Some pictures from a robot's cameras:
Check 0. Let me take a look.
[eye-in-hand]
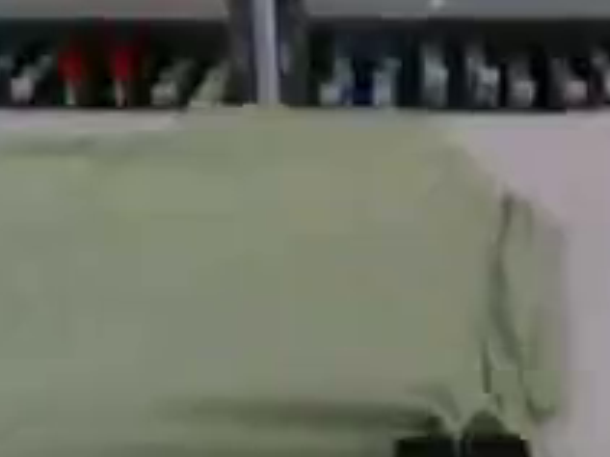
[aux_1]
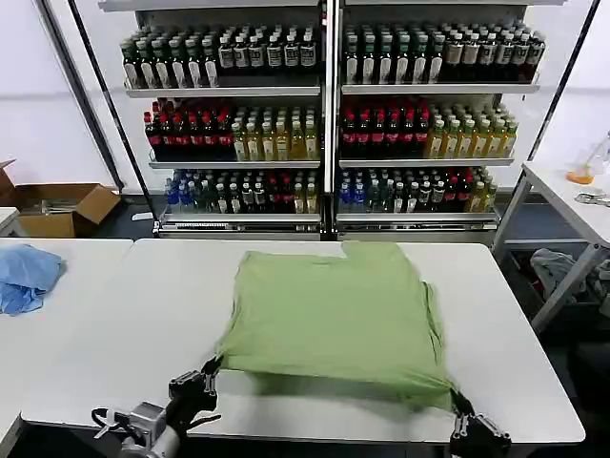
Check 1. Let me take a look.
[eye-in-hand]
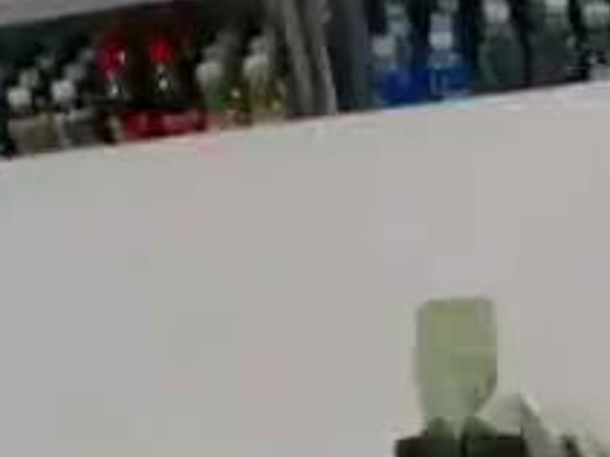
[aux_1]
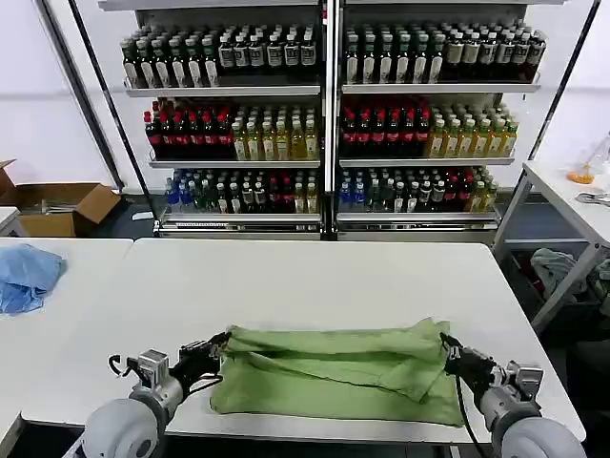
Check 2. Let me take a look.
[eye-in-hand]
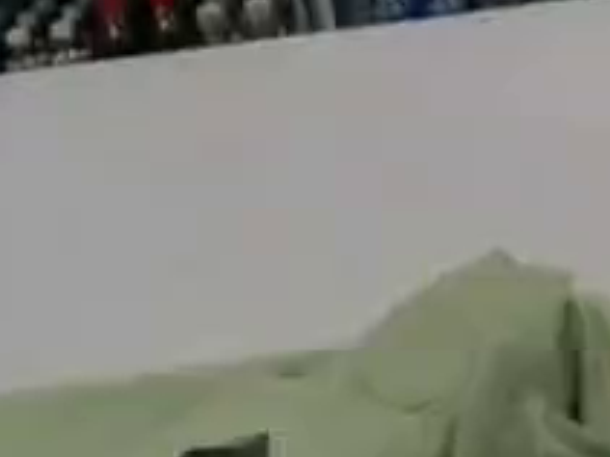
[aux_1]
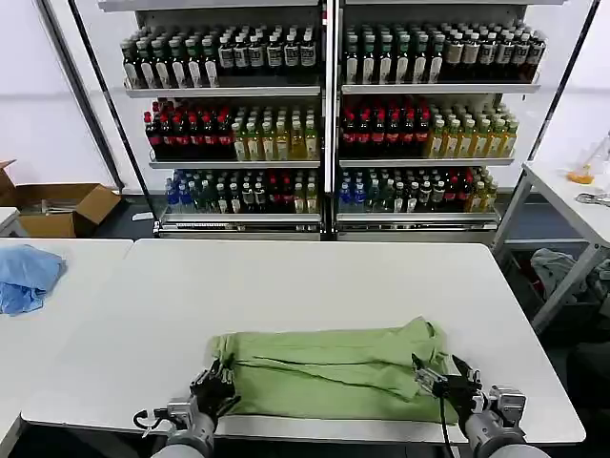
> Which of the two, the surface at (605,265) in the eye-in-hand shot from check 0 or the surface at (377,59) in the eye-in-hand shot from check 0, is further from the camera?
the surface at (377,59) in the eye-in-hand shot from check 0
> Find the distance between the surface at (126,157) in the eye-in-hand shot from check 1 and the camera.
65 cm
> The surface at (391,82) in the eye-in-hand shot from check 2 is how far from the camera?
56 cm
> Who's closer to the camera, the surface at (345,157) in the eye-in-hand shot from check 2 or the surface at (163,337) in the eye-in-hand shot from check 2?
the surface at (163,337) in the eye-in-hand shot from check 2
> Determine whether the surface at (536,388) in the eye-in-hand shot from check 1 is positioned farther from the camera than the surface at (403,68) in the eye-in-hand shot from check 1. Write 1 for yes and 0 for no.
0
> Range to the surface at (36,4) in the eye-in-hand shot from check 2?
157 cm
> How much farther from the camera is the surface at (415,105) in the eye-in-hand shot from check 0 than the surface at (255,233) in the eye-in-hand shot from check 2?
104 cm
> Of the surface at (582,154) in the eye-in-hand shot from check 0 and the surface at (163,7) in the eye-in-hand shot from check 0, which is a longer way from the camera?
the surface at (163,7) in the eye-in-hand shot from check 0
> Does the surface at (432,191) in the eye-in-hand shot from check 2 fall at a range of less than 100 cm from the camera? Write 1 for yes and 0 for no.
1
